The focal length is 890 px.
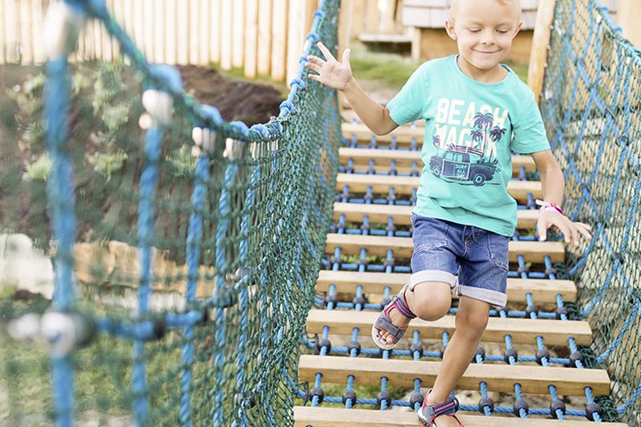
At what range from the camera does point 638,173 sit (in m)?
2.72

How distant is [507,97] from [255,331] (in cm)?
89

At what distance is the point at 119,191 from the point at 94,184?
127 mm

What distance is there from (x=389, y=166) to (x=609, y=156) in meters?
0.89

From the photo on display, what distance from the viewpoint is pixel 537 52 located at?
382 cm

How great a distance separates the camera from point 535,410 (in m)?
2.58

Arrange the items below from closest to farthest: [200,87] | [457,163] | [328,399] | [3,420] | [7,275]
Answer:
[7,275] → [3,420] → [457,163] → [328,399] → [200,87]

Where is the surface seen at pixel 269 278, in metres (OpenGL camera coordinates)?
(-0.11, -0.14, -1.92)

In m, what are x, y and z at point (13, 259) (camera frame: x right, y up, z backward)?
(-0.35, -0.05, -1.00)

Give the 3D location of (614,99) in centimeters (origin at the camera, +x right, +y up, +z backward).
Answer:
(100, 39, -308)

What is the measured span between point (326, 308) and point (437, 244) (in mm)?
853

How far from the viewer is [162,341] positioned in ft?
3.91

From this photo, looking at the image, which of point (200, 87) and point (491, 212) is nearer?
point (491, 212)

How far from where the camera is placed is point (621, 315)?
8.99 feet

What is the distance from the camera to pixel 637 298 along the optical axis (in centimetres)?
264

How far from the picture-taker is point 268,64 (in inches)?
221

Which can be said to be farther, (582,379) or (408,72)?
(408,72)

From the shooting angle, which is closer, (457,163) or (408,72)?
(457,163)

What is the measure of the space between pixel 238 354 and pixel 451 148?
0.87 m

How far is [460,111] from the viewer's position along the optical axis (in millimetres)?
2186

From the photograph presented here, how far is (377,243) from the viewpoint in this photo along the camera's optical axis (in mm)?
3150

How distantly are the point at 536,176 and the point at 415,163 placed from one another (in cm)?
50

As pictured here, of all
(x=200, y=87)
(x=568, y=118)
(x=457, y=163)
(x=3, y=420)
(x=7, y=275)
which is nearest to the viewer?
(x=7, y=275)
